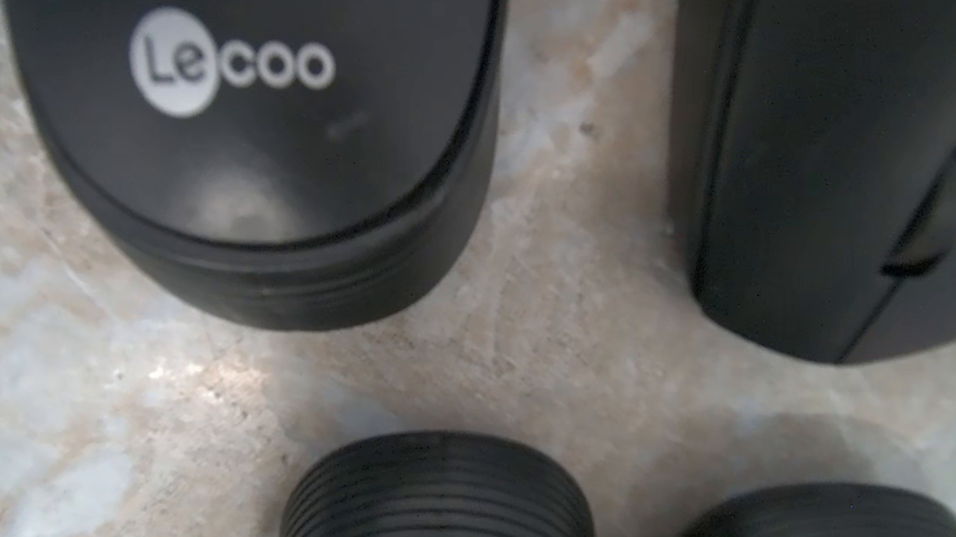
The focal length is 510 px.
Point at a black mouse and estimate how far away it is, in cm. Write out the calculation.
Position in the image: (255, 16)
Edges: (26, 93), (497, 93)
Size in the image = 497 - 26 = 471 px
Physical size ≈ 5.4 cm
Distance from the camera = focal length · physical size / size in the image = 510 · 5.4 / 471 = 5.8 cm
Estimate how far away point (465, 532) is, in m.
0.079
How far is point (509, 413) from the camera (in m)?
0.097
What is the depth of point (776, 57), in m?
0.060
